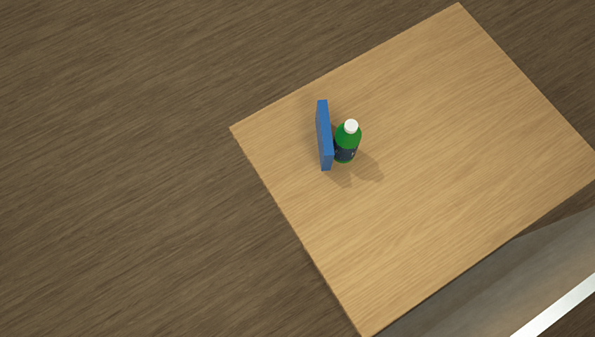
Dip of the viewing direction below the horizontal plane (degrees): 70
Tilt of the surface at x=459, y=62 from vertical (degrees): 90
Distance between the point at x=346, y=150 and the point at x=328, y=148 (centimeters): 5
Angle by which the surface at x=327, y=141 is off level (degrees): 0
